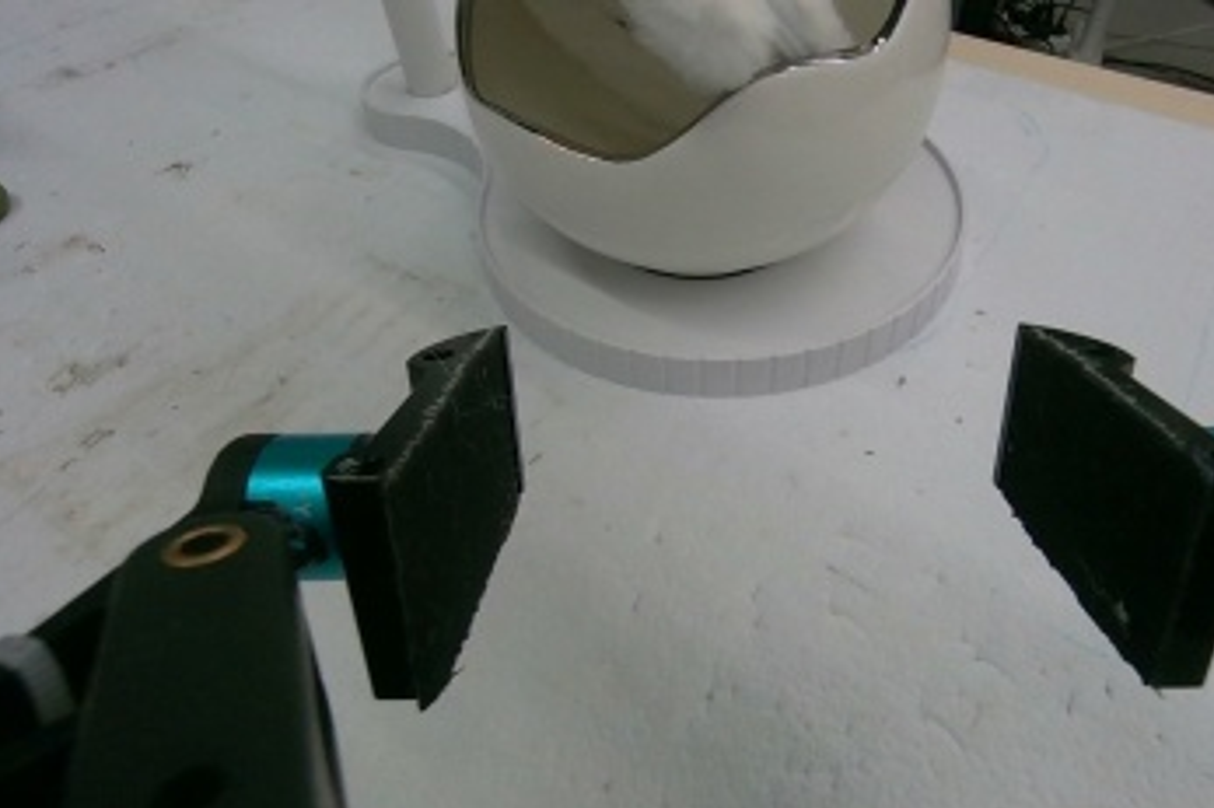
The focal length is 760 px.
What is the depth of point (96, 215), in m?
0.285
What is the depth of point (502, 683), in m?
0.169
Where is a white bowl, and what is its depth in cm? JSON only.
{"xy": [690, 183], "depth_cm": 17.8}
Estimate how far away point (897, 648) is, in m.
0.173
